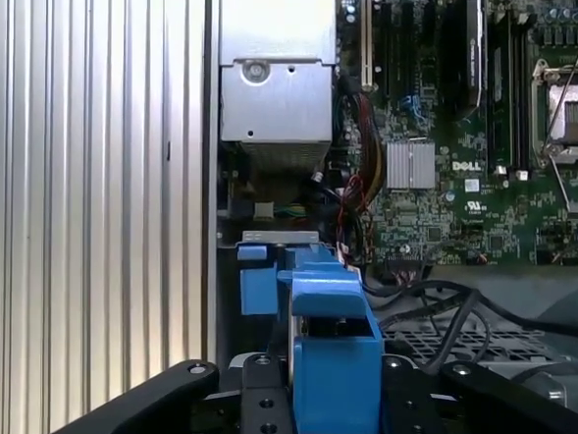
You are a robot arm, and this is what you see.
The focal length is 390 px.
distance camera to the spot at pixel x=134, y=21 = 383 millimeters
the spot at pixel x=405, y=236 camera distance = 361 millimeters
farther one between the spot at pixel x=15, y=332 and the spot at pixel x=161, y=386 = the spot at pixel x=15, y=332
lens-to-spot at pixel x=35, y=397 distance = 361 millimeters
the spot at pixel x=87, y=35 depth value = 381 millimeters
measured depth of the spot at pixel x=446, y=399 = 99 millimeters
